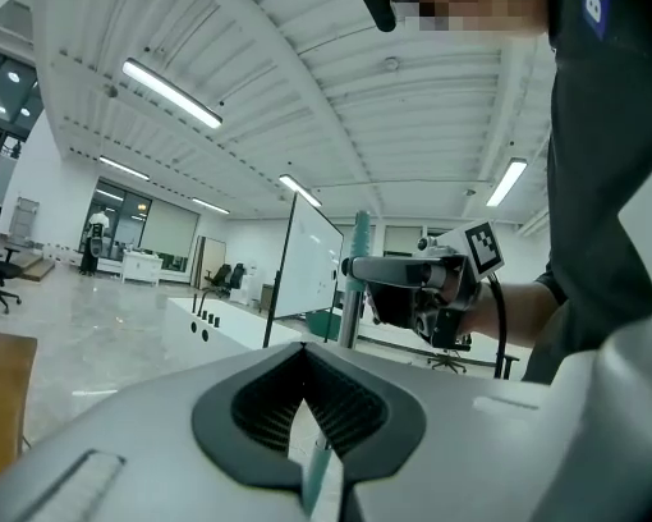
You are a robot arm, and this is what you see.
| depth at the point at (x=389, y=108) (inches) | 63.9 |
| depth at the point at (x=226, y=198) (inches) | 180.0 |
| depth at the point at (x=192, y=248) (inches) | 192.8 |
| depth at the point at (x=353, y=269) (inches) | 8.0 |
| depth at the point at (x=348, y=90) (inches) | 58.0 |
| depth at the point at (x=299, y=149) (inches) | 99.9 |
